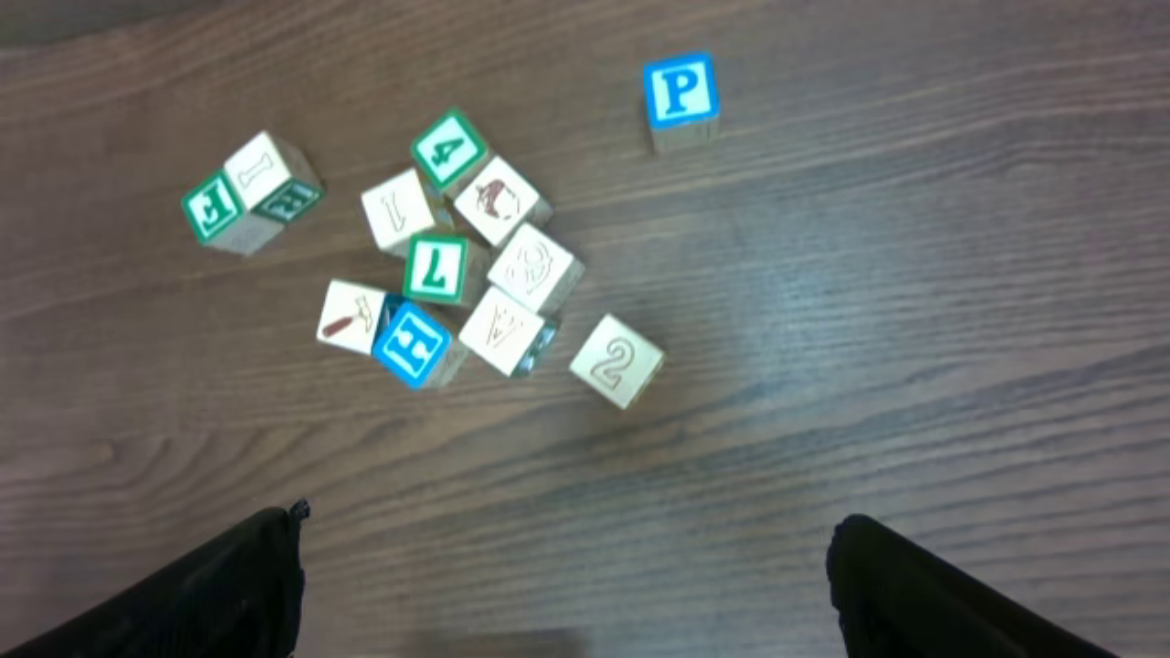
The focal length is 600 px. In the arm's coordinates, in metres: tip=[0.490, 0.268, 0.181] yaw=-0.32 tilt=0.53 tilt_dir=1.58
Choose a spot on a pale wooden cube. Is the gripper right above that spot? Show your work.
Pale wooden cube: pixel (618, 359)
Going straight down, the gripper lands at: (656, 429)
Gap right in the image ≈ -0.014 m
Gap up in the image ≈ 0.031 m
Image right, in the arm's axes = (cos(yaw), sin(yaw)) = (cos(-0.32), sin(-0.32)) = (0.949, -0.315)
Image up, in the arm's axes = (-sin(yaw), cos(yaw)) = (0.315, 0.949)
Move = gap right × image right + gap up × image up = -0.014 × (0.949, -0.315) + 0.031 × (0.315, 0.949) = (-0.004, 0.034) m
Target = tip + move = (0.490, 0.268) + (-0.004, 0.034) = (0.486, 0.302) m
Distance to move = √((-0.004)² + 0.034²) = 0.034 m
Lined up (within 0.02 m)? 0.034 ≥ 0.02, so no
